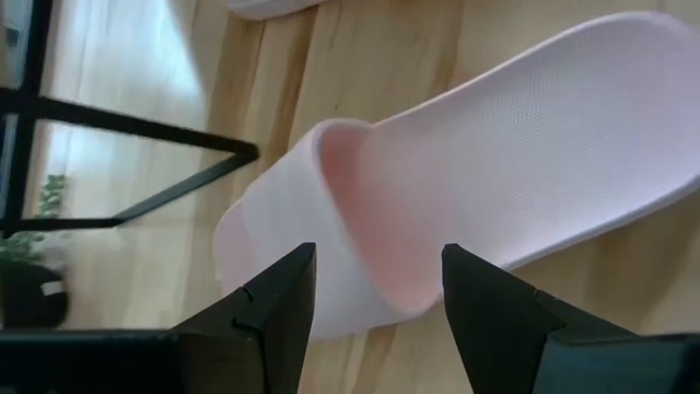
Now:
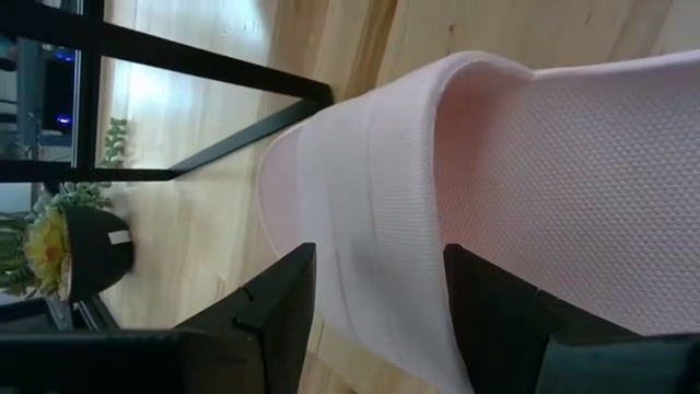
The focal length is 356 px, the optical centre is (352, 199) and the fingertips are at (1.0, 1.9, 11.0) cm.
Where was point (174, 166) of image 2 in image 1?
[117, 215]
